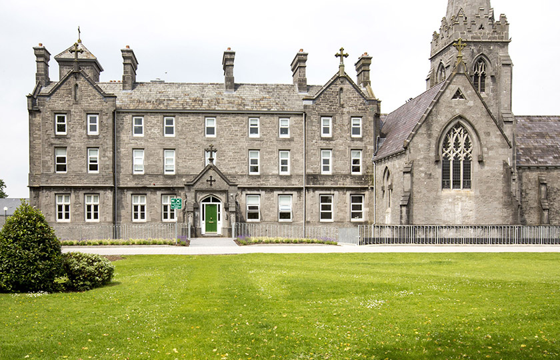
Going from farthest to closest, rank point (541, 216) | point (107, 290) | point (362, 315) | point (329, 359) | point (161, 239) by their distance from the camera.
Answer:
point (541, 216) > point (161, 239) > point (107, 290) > point (362, 315) > point (329, 359)

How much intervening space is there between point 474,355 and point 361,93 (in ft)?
105

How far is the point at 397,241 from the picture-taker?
1249 inches

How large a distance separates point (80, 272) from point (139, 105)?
82.4ft

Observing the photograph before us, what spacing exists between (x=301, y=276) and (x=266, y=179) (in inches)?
862

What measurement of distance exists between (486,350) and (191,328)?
5445mm

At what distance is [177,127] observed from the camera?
37.9 metres

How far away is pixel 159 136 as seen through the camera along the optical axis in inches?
1486

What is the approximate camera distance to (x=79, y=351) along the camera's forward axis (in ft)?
28.4

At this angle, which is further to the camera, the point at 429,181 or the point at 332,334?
the point at 429,181

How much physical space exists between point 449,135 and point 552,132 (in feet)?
43.2

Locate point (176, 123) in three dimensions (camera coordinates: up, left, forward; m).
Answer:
(4.28, 7.79, 37.94)

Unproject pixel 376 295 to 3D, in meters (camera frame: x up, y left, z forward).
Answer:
(-3.01, -2.50, 13.12)

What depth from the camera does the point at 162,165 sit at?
3772 cm

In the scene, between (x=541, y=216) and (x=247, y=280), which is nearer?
(x=247, y=280)

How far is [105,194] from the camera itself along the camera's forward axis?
36844mm

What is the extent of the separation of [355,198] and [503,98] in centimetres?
1374

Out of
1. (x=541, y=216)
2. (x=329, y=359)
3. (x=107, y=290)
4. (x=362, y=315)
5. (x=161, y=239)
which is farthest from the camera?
(x=541, y=216)

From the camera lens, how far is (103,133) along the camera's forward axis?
122 ft

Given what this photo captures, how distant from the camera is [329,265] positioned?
19906mm

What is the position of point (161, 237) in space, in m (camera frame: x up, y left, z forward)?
(-4.07, 8.45, 36.06)

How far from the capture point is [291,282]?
1530 centimetres

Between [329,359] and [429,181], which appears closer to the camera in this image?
[329,359]
